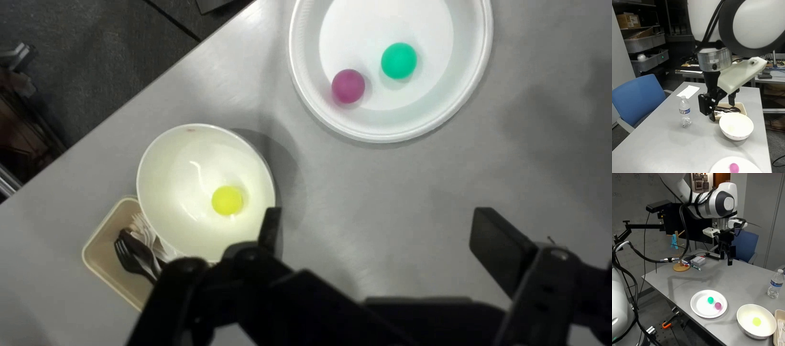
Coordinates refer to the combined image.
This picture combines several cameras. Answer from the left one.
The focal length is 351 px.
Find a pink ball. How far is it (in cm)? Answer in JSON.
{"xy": [348, 86], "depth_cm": 40.7}
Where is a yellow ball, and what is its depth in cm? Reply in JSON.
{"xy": [227, 201], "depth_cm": 46.4}
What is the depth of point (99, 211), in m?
0.548
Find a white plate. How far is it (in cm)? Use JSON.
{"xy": [382, 132], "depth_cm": 43.0}
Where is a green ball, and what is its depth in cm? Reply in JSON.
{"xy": [399, 61], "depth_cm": 38.9}
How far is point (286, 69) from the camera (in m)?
0.444
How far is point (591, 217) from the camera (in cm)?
43.6
